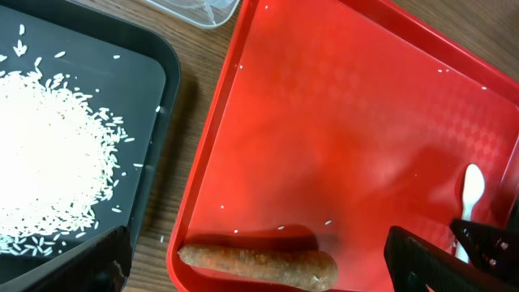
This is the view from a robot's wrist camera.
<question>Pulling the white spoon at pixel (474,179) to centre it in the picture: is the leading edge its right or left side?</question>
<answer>Left.</answer>
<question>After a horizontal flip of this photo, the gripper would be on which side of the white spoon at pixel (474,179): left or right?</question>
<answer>Right.</answer>
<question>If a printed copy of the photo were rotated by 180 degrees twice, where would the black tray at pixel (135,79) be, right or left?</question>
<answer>Left.</answer>
